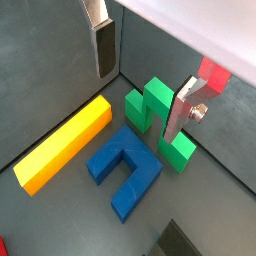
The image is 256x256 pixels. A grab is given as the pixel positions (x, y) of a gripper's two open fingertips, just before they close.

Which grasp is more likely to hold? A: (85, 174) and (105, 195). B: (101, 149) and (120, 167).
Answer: B

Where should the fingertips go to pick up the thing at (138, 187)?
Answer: [[98, 145], [124, 171]]

